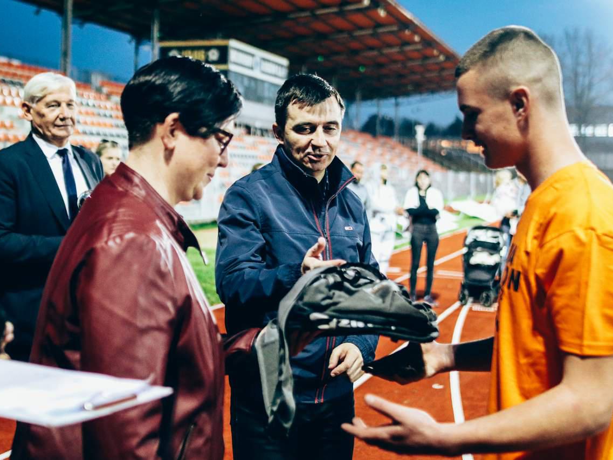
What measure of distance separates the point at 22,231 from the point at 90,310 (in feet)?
6.52

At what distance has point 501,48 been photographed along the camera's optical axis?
1.37 metres

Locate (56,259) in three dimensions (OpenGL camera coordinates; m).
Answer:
(-0.56, -0.07, -1.26)

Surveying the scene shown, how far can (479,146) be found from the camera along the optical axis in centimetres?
144

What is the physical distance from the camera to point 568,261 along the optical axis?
3.75ft

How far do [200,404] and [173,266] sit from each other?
1.03 ft

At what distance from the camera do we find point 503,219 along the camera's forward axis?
9158 millimetres

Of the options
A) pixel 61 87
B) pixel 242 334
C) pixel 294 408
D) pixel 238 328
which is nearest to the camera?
pixel 294 408

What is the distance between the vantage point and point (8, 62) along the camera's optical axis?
69.0 feet

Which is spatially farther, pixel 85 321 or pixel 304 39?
pixel 304 39

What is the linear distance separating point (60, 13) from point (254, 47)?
9.57 m

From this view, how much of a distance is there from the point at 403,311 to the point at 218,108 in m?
0.71

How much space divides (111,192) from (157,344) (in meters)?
0.38

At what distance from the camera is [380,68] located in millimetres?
36065

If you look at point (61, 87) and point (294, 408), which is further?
point (61, 87)

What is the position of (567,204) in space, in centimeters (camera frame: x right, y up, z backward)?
(55, 5, -119)

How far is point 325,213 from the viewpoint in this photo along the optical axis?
7.52ft

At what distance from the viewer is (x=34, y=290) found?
109 inches

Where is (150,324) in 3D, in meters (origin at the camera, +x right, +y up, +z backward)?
(-0.31, -0.19, -1.12)

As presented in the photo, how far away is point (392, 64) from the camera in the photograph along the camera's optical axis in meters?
35.1

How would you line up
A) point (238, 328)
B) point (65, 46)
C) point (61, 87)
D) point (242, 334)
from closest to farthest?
point (242, 334) → point (238, 328) → point (61, 87) → point (65, 46)

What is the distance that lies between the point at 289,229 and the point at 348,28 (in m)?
26.5

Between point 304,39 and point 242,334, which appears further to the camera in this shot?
point 304,39
